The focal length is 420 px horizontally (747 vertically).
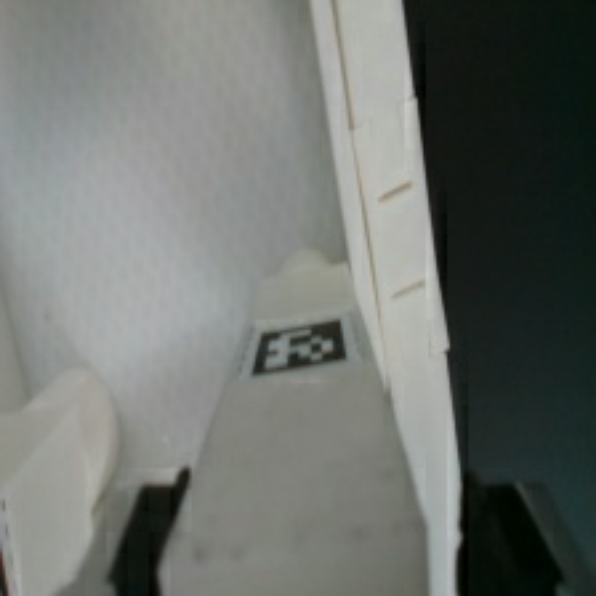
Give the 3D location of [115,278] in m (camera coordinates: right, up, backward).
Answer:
(-0.080, 0.004, -0.180)

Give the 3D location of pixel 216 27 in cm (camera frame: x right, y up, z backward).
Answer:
(-3.4, 5.9, -16.7)

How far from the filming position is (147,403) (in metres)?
0.186

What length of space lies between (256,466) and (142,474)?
0.147m

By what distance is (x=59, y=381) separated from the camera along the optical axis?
0.583 feet

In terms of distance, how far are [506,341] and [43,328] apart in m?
0.200

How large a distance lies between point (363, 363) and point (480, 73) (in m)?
0.121

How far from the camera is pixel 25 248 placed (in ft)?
0.586

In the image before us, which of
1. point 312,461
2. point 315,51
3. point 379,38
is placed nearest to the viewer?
point 312,461

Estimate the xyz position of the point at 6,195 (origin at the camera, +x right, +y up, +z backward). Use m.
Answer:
(-0.124, 0.023, -0.176)

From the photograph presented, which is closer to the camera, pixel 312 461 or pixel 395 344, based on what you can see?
pixel 312 461

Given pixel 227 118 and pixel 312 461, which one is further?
pixel 227 118

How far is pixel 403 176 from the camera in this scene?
145 millimetres

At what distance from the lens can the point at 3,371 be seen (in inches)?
6.99

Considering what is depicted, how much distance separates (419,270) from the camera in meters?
0.149

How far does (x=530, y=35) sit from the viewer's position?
0.551 ft

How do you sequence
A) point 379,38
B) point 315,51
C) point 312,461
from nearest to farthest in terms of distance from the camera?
1. point 312,461
2. point 379,38
3. point 315,51

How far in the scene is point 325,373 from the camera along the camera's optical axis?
0.259 ft

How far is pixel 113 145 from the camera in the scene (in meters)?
0.173

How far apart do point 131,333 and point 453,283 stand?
0.456 ft

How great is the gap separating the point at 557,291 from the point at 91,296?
0.651ft

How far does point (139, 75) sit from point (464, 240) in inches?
5.46
